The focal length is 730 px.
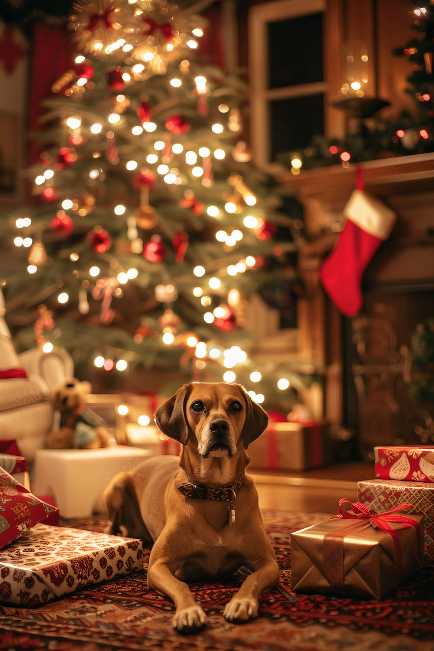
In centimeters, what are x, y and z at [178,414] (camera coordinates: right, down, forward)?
(-11, 26, 212)

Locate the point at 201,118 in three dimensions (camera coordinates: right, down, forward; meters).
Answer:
(-0.11, -1.41, 4.99)

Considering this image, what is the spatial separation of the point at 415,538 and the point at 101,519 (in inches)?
57.5

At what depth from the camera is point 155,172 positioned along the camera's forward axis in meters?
4.62

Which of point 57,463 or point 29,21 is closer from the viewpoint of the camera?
point 57,463

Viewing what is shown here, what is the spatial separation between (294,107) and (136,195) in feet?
4.44

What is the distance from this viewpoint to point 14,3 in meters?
5.69

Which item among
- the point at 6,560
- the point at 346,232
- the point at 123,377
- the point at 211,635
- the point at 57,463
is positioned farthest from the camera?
the point at 123,377

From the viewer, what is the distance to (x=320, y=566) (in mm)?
2037

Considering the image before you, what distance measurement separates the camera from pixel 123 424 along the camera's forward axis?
4.54 m

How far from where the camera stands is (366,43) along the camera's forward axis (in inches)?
181

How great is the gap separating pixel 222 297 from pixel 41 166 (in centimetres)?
154

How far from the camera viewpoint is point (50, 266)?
4711 millimetres

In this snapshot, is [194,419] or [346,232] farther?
[346,232]

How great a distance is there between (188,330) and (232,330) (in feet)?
0.98

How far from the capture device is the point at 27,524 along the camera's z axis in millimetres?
2275

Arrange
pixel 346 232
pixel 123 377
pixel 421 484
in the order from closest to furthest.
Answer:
pixel 421 484 → pixel 346 232 → pixel 123 377

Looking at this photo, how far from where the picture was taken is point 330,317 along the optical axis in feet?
16.1

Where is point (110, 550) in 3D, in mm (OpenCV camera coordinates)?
(-323, 686, 2223)

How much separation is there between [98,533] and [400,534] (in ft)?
3.15

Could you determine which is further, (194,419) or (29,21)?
(29,21)

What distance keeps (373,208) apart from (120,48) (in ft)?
5.79

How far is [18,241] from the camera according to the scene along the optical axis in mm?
4762
